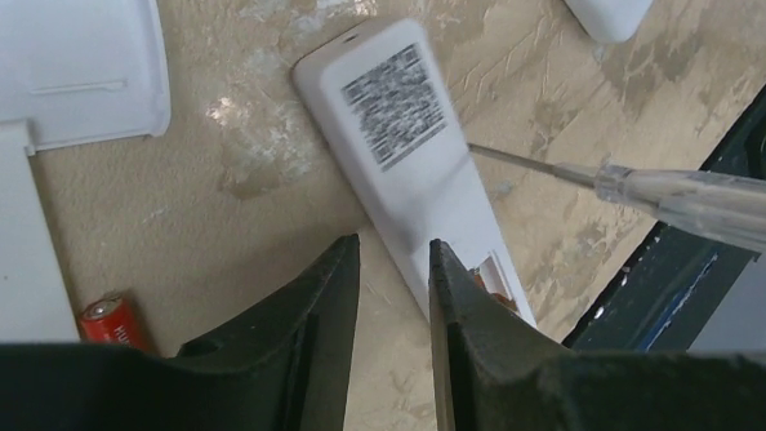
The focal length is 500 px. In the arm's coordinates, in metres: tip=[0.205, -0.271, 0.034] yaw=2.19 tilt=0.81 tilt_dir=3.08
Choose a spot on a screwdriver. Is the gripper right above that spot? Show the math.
Screwdriver: pixel (697, 209)
Spot straight below the gripper: (357, 226)
Offset right in the image ~ 0.016 m
Offset up in the image ~ 0.031 m
Image right, in the arm's axes = (cos(yaw), sin(yaw)) = (cos(2.19), sin(2.19)) = (-0.580, 0.814)
Image up, in the arm's axes = (-sin(yaw), cos(yaw)) = (-0.814, -0.580)
Move = offset right * image right + offset up * image up = 0.016 * (-0.580, 0.814) + 0.031 * (-0.814, -0.580) = (-0.035, -0.005) m
New position = tip + move = (0.205, -0.271) + (-0.035, -0.005) = (0.170, -0.276) m
Distance to move = sqrt((-0.035)**2 + (-0.005)**2) = 0.035 m
Lined up (within 0.02 m)? 0.035 >= 0.02, so no
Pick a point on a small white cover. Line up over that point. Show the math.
Small white cover: pixel (78, 47)
Spot straight below the gripper: (357, 226)
Offset right in the image ~ -0.071 m
Offset up in the image ~ 0.058 m
Image right, in the arm's axes = (cos(yaw), sin(yaw)) = (cos(2.19), sin(2.19)) = (-0.580, 0.814)
Image up, in the arm's axes = (-sin(yaw), cos(yaw)) = (-0.814, -0.580)
Move = offset right * image right + offset up * image up = -0.071 * (-0.580, 0.814) + 0.058 * (-0.814, -0.580) = (-0.006, -0.091) m
New position = tip + move = (0.205, -0.271) + (-0.006, -0.091) = (0.199, -0.362) m
Distance to move = sqrt((-0.006)**2 + (-0.091)**2) = 0.091 m
Lined up already (within 0.02 m)? 0.091 >= 0.02, so no
